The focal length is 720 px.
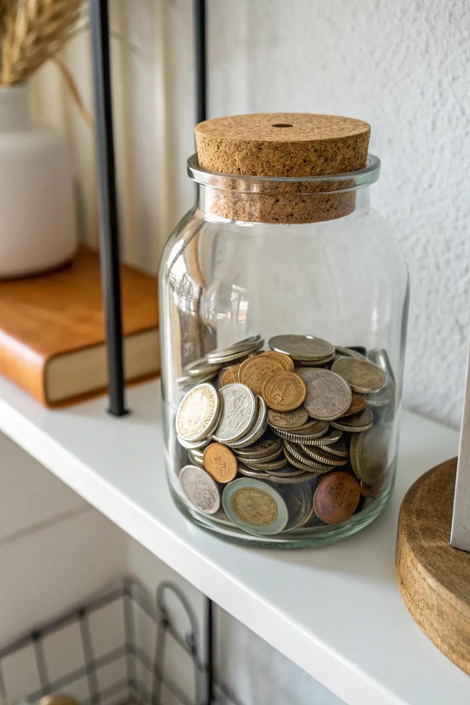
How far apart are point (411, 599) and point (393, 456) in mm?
90

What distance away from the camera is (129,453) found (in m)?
0.45

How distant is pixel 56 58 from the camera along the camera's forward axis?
68 cm

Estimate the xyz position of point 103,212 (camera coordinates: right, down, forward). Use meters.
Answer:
(-0.08, -0.09, 0.46)

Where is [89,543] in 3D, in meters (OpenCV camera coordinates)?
(-0.16, 0.22, 0.81)

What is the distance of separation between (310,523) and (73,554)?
516 millimetres

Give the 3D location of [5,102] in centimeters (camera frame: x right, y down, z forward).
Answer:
(-19, -21, 60)

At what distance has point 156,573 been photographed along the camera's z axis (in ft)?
2.70

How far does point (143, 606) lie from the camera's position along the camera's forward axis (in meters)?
0.87

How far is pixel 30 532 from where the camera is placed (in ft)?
2.43

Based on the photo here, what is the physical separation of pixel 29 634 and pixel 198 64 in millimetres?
621

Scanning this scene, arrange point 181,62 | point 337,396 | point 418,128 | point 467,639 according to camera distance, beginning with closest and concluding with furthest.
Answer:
1. point 467,639
2. point 337,396
3. point 418,128
4. point 181,62

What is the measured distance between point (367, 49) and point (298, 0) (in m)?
0.07

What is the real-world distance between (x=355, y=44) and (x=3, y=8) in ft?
1.05

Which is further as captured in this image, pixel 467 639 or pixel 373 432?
pixel 373 432

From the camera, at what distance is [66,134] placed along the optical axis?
0.76 metres

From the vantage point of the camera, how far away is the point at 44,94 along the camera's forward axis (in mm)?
789

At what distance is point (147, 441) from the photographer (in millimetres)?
468

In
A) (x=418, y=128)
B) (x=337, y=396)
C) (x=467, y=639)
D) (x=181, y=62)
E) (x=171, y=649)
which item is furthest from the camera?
(x=171, y=649)

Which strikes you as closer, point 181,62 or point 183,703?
point 181,62

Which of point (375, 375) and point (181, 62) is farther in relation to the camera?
point (181, 62)

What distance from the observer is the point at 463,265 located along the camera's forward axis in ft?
1.40

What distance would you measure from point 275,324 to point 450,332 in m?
0.11
